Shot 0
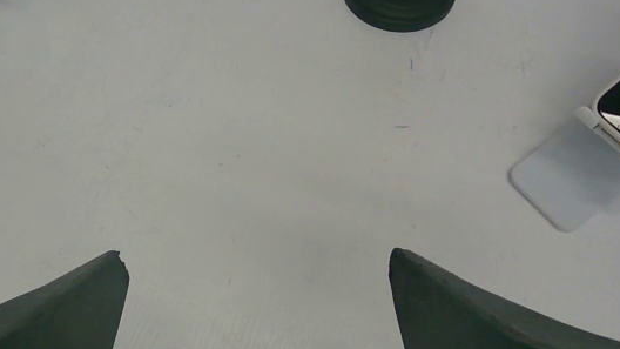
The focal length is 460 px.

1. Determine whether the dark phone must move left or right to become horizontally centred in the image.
left
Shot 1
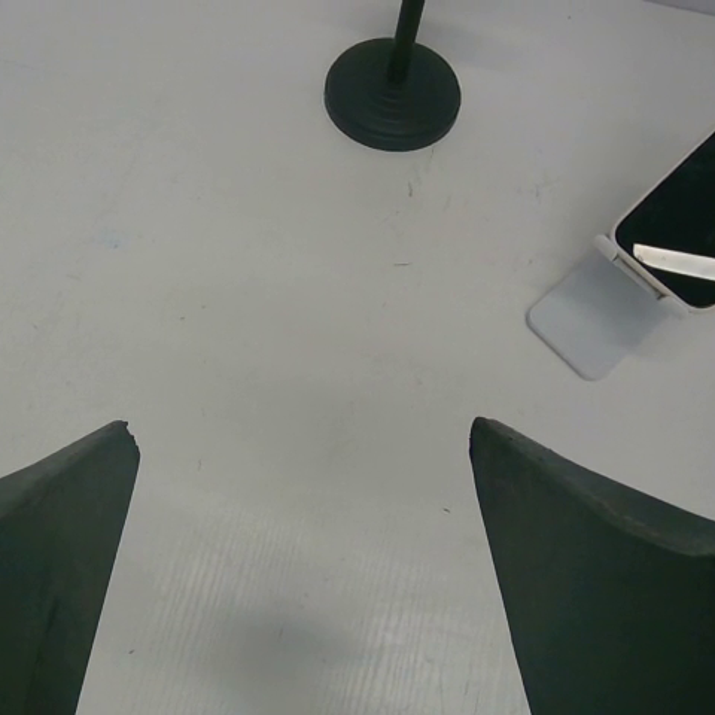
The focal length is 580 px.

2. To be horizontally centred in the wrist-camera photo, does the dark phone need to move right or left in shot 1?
left
